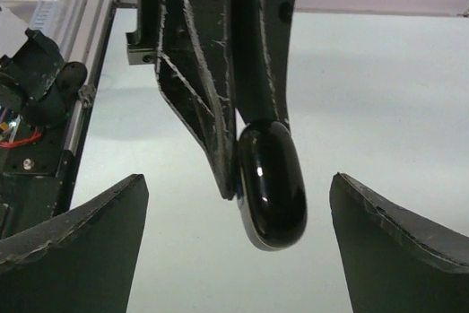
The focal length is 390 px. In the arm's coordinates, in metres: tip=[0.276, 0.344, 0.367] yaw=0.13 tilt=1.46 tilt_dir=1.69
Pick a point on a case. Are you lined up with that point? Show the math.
Case: at (271, 190)
Where the gripper would land if lowered straight down: (238, 183)
Offset right in the image: about 0.011 m
Offset up in the image: about -0.006 m
Image right, in the arm's axes = (cos(yaw), sin(yaw)) = (cos(0.13), sin(0.13)) = (0.992, 0.130)
Image up, in the arm's axes = (-sin(yaw), cos(yaw)) = (-0.130, 0.992)
Move = offset right * image right + offset up * image up = 0.011 * (0.992, 0.130) + (-0.006) * (-0.130, 0.992) = (0.012, -0.005) m
Goal = tip + move = (0.276, 0.344) + (0.012, -0.005) = (0.288, 0.339) m
Length of the move = sqrt(0.012^2 + (-0.005)^2) = 0.013 m
Lined up (within 0.02 m)? 0.013 < 0.02, so yes
